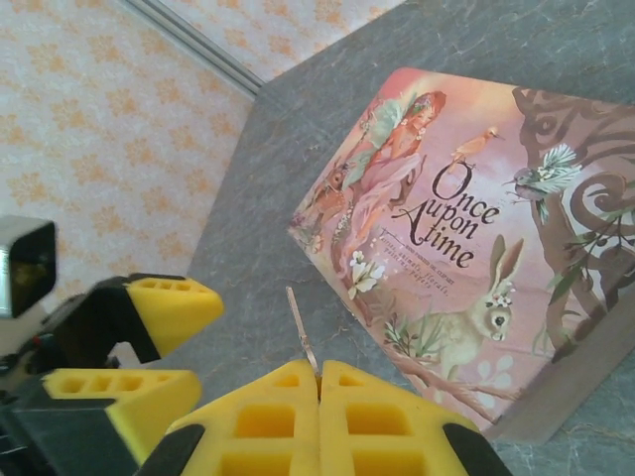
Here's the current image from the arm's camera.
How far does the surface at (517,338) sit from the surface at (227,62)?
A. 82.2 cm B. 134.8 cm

A

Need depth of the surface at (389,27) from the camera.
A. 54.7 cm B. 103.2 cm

A

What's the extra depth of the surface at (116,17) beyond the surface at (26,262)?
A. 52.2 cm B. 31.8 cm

A

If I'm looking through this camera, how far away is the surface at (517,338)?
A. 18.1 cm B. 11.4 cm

A

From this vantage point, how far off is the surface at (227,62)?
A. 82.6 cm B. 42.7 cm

A

